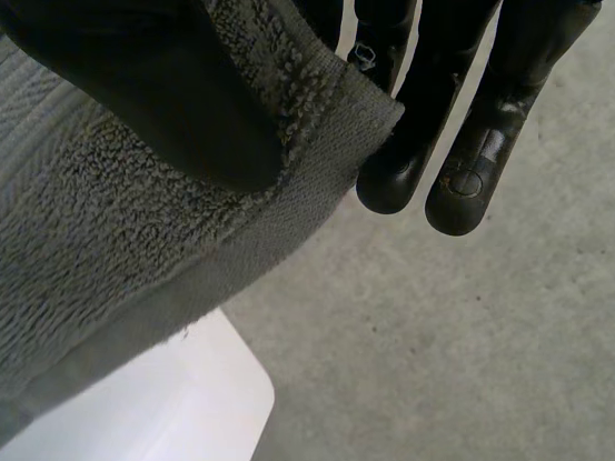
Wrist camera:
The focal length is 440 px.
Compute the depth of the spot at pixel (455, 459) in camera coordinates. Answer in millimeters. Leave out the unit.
765
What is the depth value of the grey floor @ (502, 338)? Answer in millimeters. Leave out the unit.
705
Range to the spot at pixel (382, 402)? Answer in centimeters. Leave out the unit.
76.9
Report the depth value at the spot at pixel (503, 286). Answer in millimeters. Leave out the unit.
687
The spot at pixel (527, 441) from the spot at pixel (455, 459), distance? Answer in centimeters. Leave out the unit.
12.6
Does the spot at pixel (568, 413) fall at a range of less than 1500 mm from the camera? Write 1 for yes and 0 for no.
1
